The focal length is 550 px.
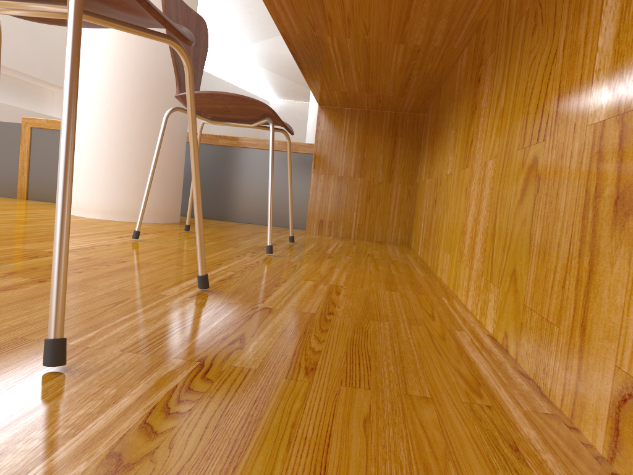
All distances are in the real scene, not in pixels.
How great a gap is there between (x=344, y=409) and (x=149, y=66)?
186 centimetres

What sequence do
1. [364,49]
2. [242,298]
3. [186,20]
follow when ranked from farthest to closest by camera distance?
[186,20], [364,49], [242,298]

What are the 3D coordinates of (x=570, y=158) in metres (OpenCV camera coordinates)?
(0.24, -0.08, 0.53)

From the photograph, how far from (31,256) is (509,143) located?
2.81 feet

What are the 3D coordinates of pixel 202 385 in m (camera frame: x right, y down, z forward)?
(-0.09, 0.12, 0.45)

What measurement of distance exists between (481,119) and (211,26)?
777cm

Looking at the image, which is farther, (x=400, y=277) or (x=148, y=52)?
(x=148, y=52)

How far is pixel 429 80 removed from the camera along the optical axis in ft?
5.52

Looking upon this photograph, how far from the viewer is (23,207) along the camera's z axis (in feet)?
7.26

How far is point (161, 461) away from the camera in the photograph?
0.32 meters

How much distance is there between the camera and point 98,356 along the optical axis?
0.50 metres

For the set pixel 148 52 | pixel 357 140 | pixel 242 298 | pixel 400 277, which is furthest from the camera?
pixel 357 140

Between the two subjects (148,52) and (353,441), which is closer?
(353,441)

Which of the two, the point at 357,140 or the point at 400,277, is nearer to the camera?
the point at 400,277

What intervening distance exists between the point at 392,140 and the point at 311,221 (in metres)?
0.49

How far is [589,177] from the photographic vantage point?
475 mm

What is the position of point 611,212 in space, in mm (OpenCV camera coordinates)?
(228, -19, 425)

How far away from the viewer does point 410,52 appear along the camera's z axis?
1399 millimetres

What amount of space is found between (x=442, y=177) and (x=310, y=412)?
45.2 inches

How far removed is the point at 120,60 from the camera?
198cm

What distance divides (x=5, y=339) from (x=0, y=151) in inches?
104

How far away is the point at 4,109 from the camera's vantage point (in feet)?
12.9

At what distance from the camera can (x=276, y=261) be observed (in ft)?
4.28
